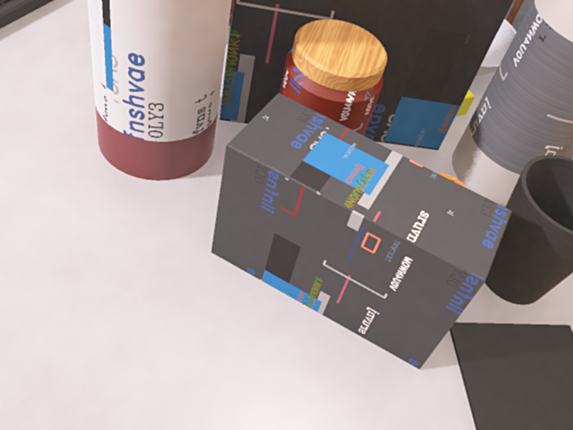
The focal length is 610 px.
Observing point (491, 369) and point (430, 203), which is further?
point (491, 369)

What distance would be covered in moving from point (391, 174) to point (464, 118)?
25.8 centimetres

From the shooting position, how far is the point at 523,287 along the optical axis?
1.390 feet

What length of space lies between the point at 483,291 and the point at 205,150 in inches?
9.18

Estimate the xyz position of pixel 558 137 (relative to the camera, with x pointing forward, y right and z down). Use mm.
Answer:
(445, 203, -58)

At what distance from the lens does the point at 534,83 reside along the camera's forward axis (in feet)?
1.398

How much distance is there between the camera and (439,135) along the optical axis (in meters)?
0.525

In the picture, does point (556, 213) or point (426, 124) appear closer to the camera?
point (556, 213)

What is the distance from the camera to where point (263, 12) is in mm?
436

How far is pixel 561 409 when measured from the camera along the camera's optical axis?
0.389 meters

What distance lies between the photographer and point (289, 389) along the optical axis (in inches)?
14.55

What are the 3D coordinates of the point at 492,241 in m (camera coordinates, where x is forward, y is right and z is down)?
(0.335, 0.115, 0.015)

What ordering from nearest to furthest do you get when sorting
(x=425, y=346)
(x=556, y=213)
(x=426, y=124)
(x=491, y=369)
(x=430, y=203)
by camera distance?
(x=430, y=203) → (x=425, y=346) → (x=491, y=369) → (x=556, y=213) → (x=426, y=124)

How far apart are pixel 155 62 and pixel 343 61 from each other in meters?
0.118

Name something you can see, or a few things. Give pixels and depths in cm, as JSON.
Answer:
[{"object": "box", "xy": [353, 229], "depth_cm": 34.0}, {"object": "cup", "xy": [546, 243], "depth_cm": 38.2}]

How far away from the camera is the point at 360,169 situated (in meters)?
0.353

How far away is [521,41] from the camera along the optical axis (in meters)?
0.431

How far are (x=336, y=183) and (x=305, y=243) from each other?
4.6cm
